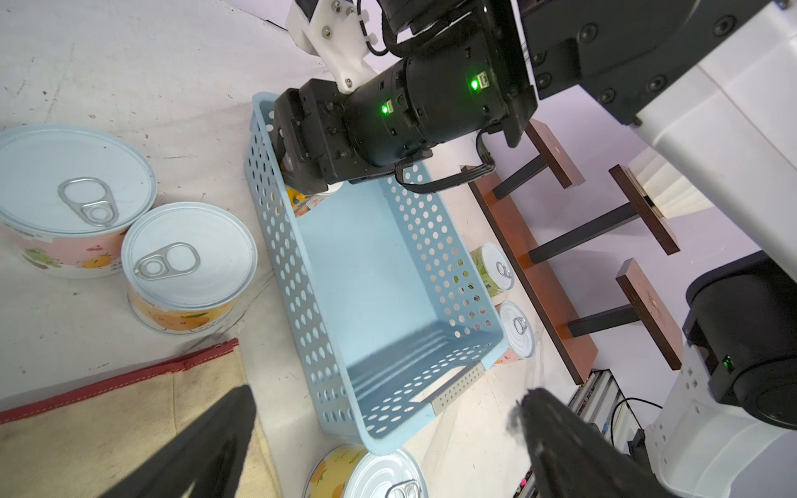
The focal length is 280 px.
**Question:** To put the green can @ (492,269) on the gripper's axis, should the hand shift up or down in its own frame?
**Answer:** In the gripper's frame, pointing straight at the green can @ (492,269) requires the gripper to move down.

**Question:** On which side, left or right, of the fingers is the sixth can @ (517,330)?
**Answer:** Measured against the claw, the sixth can @ (517,330) lies right.

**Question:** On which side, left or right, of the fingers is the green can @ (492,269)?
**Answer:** Measured against the claw, the green can @ (492,269) lies right.

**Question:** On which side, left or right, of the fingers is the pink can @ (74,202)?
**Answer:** Measured against the claw, the pink can @ (74,202) lies left.

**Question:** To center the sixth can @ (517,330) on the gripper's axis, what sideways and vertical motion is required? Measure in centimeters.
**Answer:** The in-plane displacement from the gripper axis to the sixth can @ (517,330) amounts to 17.3 cm right and 18.5 cm down.

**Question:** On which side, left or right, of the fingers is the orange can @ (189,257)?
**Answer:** Measured against the claw, the orange can @ (189,257) lies left.

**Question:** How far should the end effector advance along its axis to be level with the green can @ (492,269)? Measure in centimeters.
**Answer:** Ignoring sideways offset, the green can @ (492,269) is ahead of the fingertips along the approach axis by 29.6 cm.

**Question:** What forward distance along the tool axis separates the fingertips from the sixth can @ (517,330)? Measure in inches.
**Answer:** In the gripper's forward direction, the gap from the tips to the sixth can @ (517,330) measures 9.2 in.

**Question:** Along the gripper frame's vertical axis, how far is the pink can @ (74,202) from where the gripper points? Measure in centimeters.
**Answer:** The TCP, moving up or down in the gripper's own frame to center on the pink can @ (74,202), needs to go 3.6 cm up.

